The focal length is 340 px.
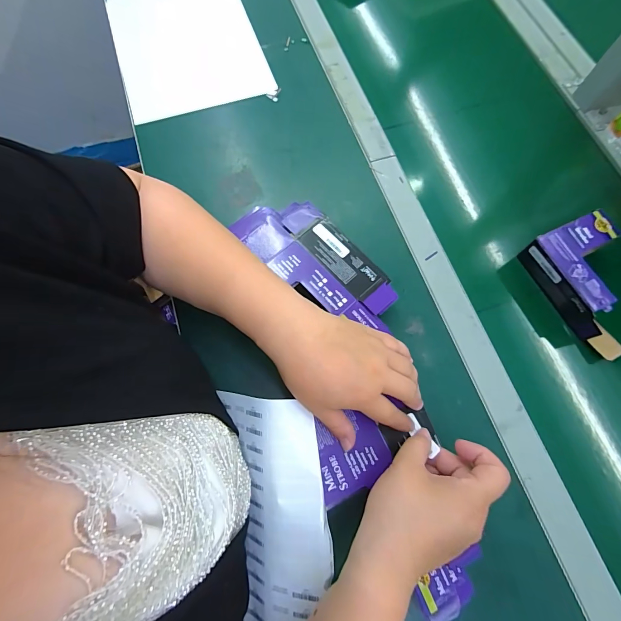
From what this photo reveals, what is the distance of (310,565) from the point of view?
284 millimetres

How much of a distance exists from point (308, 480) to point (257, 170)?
39.0 cm

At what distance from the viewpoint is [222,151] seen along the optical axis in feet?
1.600

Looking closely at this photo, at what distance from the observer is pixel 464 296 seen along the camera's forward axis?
416 millimetres

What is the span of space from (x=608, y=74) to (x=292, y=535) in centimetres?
70.5

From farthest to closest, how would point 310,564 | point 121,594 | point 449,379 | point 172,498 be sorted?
point 449,379
point 310,564
point 172,498
point 121,594

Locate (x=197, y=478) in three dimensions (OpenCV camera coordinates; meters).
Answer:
(-0.075, 0.111, 0.232)

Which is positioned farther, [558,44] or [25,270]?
[558,44]

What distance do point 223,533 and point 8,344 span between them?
165 millimetres

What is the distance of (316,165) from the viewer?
0.480m

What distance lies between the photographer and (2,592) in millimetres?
157

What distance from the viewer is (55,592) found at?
0.171m

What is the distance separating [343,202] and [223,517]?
0.378 m

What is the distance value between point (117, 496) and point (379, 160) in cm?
47.2

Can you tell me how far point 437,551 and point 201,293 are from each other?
26.8 cm

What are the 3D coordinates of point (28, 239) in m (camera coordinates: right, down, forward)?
(-0.160, -0.041, 0.200)

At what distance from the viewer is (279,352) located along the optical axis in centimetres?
28.0

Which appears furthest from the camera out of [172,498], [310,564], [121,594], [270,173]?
[270,173]

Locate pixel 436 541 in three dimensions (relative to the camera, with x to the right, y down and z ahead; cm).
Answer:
(8.6, 15.7, 23.4)

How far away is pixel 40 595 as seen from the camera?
0.166 m

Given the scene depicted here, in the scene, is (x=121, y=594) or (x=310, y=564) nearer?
(x=121, y=594)

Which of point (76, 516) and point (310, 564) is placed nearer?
point (76, 516)

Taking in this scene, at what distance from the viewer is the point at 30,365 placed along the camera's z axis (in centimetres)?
18.2
